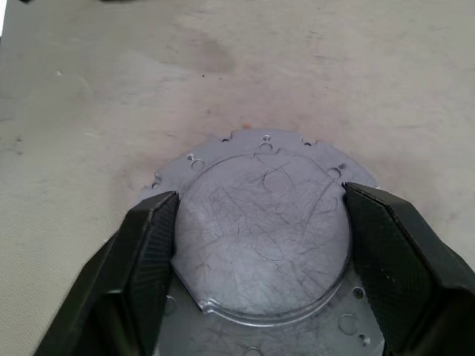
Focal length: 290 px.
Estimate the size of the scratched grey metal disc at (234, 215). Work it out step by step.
Physical size ≈ 6.8 cm
Edges: (154, 187), (348, 257)
Size in pixels = √((348 − 154)² + (257 − 187)²) = 206 px
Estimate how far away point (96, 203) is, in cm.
11.8
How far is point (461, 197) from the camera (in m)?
0.115
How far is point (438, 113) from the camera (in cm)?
13.6
